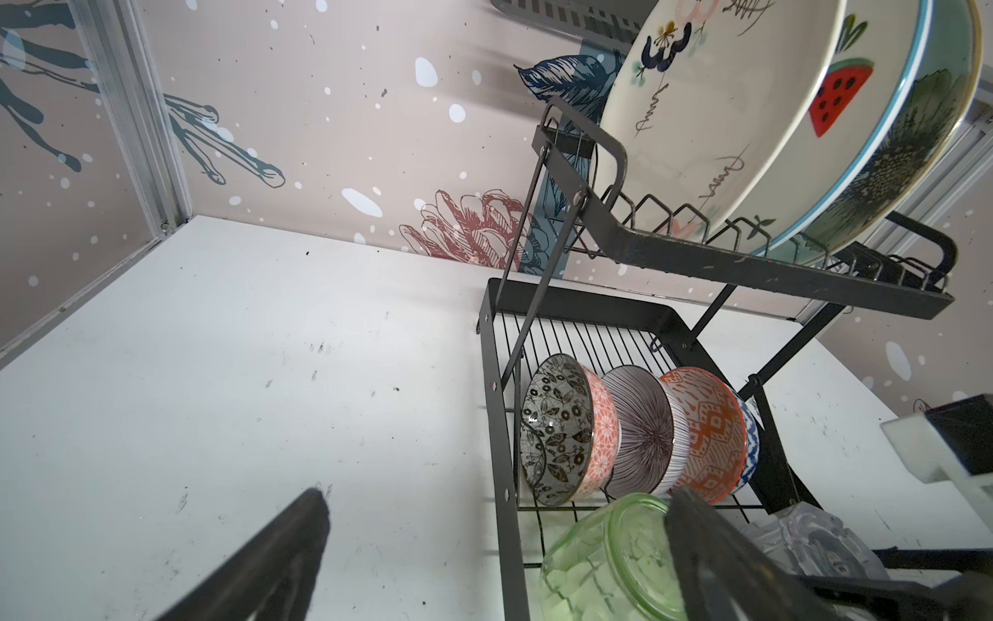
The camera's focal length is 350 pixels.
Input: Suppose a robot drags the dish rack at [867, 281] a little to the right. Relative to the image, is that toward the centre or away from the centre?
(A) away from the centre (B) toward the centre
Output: (A)
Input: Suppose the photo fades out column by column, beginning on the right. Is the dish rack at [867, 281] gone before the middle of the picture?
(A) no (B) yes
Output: (B)
